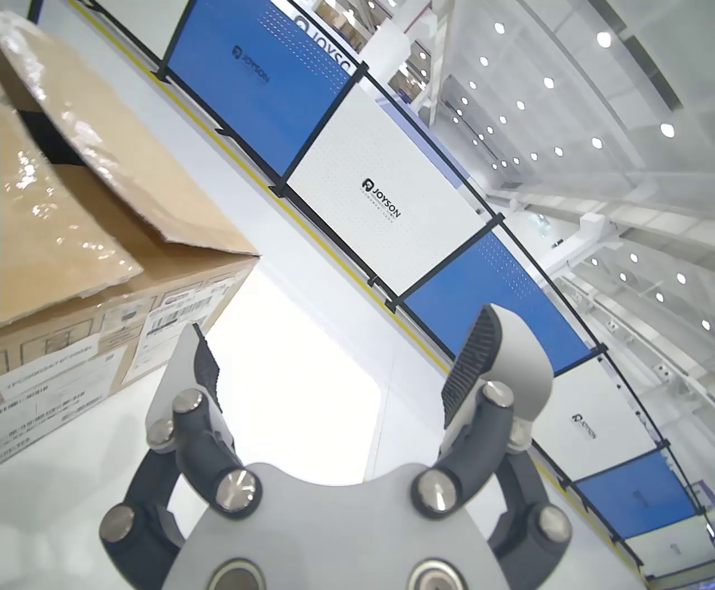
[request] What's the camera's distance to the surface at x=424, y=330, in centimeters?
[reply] It's 247.8 centimeters away.
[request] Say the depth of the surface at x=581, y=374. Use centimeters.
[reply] I'd say 214.4 centimeters.
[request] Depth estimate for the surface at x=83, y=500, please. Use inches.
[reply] It's about 8.2 inches away.
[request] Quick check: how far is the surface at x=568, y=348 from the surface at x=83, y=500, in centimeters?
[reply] I get 282.9 centimeters.
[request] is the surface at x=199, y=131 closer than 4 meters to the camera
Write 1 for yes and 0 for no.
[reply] 1
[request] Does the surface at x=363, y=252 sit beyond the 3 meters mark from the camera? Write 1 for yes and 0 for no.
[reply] 0
